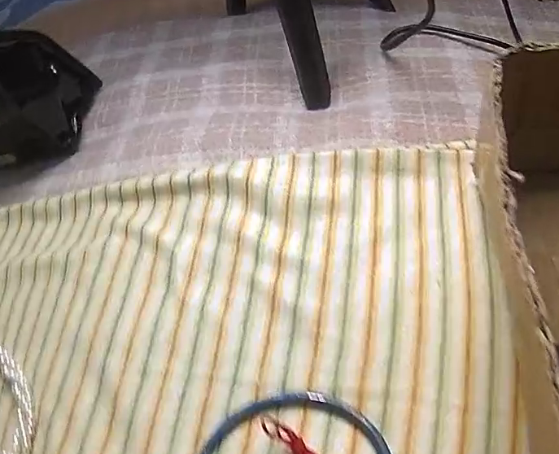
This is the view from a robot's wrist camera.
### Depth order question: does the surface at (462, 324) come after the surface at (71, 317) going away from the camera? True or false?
False.

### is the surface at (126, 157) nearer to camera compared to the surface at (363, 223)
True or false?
False.

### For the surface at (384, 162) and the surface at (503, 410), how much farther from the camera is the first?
7.1cm.

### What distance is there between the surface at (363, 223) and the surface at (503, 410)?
9.3cm.

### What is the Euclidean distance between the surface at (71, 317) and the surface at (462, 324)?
16.4cm.

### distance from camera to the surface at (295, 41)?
25.8cm.

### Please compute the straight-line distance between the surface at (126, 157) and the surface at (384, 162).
13.7cm.

